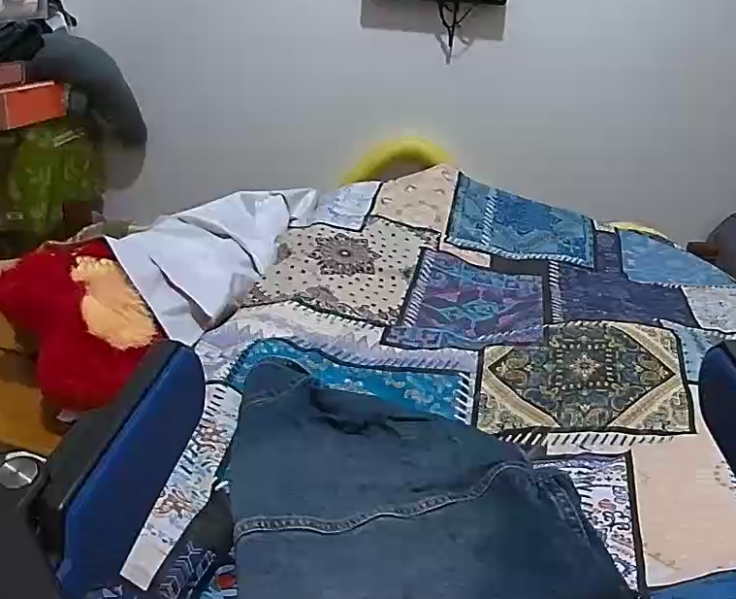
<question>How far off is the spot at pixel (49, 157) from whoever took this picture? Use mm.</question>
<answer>1483 mm.</answer>
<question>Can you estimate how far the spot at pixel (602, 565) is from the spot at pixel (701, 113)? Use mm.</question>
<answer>1753 mm.</answer>
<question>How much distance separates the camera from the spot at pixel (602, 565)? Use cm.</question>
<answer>35 cm.</answer>
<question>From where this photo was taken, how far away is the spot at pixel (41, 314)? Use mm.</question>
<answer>646 mm.</answer>
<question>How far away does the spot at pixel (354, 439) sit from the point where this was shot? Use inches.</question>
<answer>20 in.</answer>
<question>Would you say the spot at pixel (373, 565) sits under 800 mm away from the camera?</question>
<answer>Yes.</answer>
